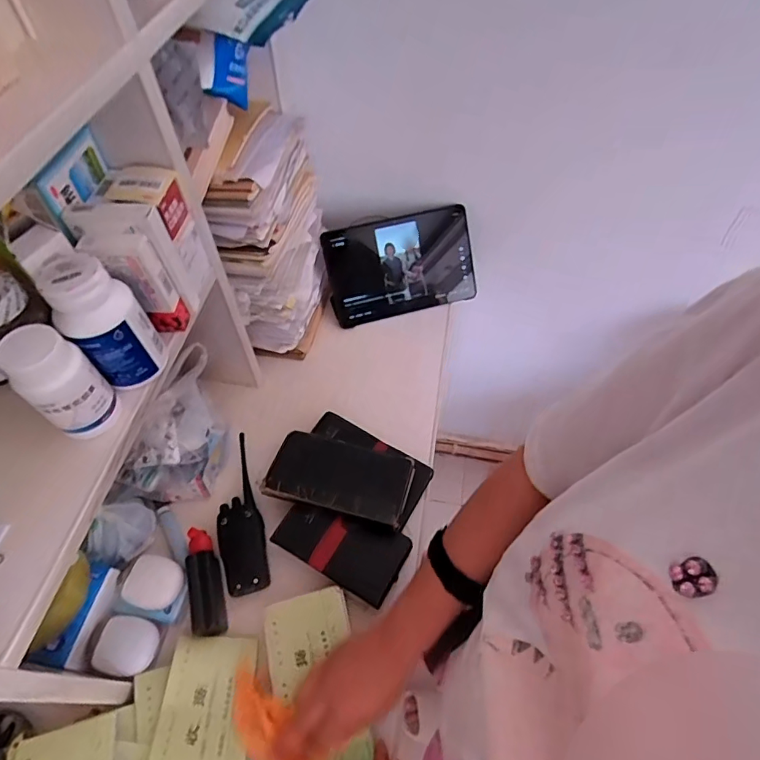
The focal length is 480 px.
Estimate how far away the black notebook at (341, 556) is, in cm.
58.2
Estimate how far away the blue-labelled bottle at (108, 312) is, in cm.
41.4
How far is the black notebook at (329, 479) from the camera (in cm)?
62.0
